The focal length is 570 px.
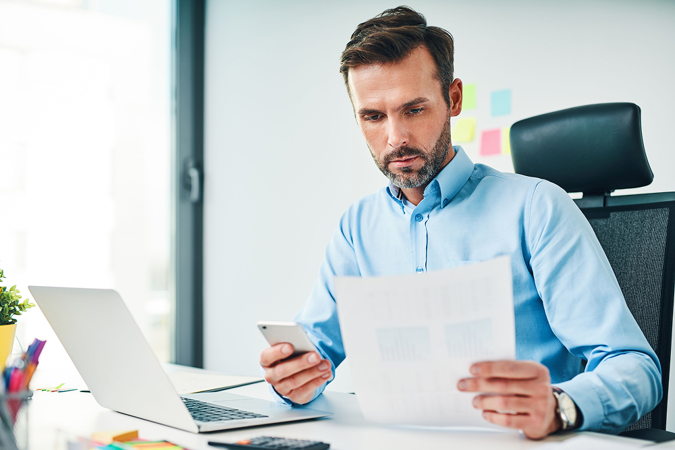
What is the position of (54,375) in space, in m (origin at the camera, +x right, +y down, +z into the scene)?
(-0.62, 0.33, 1.25)

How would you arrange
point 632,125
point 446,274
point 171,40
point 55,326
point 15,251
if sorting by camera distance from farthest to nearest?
point 171,40 > point 15,251 > point 632,125 > point 55,326 > point 446,274

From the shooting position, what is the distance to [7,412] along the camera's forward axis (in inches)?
23.3

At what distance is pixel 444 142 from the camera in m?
1.16

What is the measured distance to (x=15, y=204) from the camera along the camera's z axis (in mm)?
2162

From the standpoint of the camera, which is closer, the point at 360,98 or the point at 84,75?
the point at 360,98

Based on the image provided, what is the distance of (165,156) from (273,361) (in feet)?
6.38

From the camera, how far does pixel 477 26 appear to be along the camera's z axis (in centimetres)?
182

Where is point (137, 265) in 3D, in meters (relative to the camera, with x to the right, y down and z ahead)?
(-0.87, 0.18, 2.50)

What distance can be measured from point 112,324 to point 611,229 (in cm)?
92

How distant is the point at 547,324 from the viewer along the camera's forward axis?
3.37 feet

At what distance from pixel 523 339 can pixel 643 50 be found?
92 cm

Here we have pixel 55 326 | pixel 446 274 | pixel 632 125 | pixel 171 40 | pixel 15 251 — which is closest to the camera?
pixel 446 274

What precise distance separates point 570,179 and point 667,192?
173 millimetres

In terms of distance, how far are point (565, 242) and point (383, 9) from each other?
54.4 inches

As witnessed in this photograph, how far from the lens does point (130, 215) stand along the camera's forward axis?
8.13 feet

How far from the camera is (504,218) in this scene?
3.51 feet

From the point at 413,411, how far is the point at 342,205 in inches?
60.2

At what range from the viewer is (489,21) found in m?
1.79

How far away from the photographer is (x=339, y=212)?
2.21 m

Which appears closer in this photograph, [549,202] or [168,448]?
[168,448]

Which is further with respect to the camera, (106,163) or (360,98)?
(106,163)

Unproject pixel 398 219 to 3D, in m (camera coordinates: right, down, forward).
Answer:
(0.13, -0.01, 1.22)
